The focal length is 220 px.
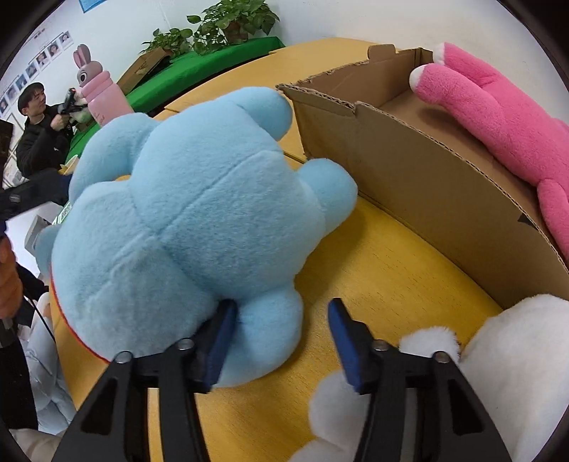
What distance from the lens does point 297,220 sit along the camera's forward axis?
4.10 inches

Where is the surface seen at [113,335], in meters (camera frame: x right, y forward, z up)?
(-0.078, 0.075, -0.042)

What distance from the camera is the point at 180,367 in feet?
0.20

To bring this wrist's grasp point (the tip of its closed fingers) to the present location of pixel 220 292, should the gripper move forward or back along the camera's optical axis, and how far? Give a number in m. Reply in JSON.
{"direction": "back", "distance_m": 0.024}

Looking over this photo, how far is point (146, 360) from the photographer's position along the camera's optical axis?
6.5 cm

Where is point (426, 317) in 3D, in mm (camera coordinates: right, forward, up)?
(105, 127, -51)

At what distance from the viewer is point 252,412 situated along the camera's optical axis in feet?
0.39

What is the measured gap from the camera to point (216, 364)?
7.5cm

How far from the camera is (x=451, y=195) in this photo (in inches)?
3.98

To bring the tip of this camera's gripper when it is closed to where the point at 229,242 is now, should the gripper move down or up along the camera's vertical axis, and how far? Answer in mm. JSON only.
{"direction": "up", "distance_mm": 38}

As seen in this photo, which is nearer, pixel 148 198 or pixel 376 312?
pixel 148 198

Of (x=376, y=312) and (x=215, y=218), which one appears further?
(x=376, y=312)

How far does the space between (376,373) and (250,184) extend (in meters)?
0.09

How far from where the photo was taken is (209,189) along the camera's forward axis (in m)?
0.09

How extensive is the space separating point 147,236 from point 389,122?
136 mm

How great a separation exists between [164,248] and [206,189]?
0.105 ft

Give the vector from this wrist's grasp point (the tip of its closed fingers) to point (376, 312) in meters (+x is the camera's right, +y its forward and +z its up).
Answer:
(0.065, 0.008, -0.009)

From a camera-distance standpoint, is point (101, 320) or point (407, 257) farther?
point (407, 257)

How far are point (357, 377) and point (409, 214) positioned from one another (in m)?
0.13

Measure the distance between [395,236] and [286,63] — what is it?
0.50m

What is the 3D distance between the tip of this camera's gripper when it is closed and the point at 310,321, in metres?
0.03

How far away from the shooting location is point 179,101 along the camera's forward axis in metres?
0.38

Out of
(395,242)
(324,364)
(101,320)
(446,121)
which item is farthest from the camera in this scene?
(446,121)

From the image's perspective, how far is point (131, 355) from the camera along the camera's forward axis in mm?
63

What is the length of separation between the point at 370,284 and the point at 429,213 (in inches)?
2.67

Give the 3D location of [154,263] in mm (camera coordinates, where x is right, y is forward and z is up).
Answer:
(-55, 85, -8)

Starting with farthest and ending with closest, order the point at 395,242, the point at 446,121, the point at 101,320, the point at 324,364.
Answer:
the point at 446,121 → the point at 395,242 → the point at 324,364 → the point at 101,320
